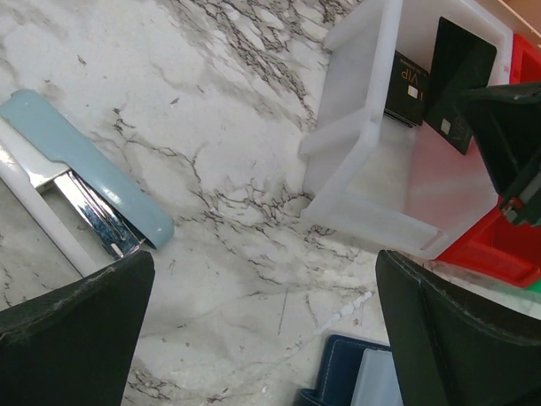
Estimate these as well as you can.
- Which sideways error, right or left from the camera's view, does the black card @ 465,53 have when the gripper is the reference?
(A) right
(B) left
- (A) right
- Judging by the camera image, is 'the gripper is not to the right of the black card @ 465,53' true or false?
(A) false
(B) true
- (B) true
